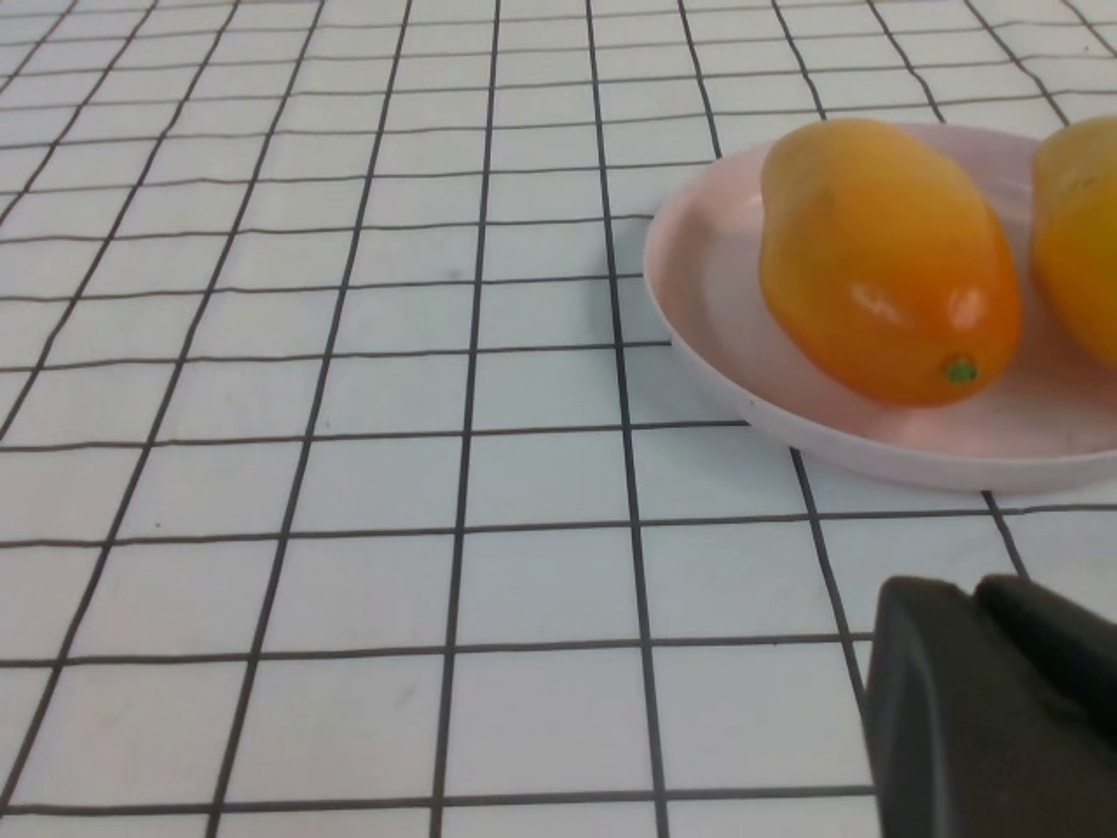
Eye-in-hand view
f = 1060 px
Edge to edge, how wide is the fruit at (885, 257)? 6.9 centimeters
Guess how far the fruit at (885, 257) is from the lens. 28.4 centimeters
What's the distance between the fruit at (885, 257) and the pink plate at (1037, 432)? 7.4 centimeters
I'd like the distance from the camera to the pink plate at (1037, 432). 30.9 centimeters
